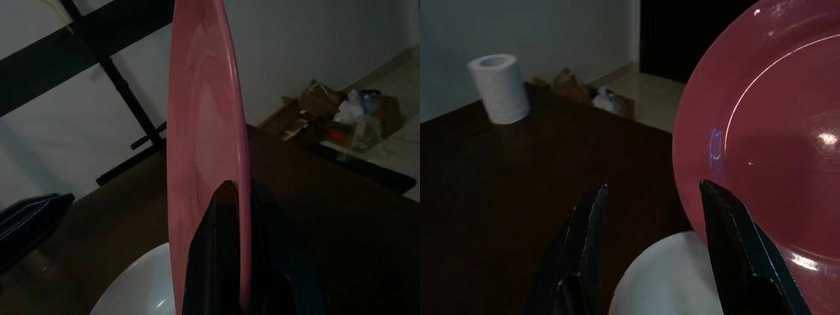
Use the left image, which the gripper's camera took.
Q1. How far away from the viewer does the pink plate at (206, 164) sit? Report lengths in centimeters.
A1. 15.8 centimeters

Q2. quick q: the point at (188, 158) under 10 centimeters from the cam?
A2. nope

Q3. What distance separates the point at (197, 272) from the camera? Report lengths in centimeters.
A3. 6.5 centimeters

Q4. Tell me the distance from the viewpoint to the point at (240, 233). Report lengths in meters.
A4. 0.069 meters

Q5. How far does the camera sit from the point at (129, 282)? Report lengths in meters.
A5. 0.246 meters

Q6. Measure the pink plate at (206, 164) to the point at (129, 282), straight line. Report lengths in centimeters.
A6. 16.1 centimeters

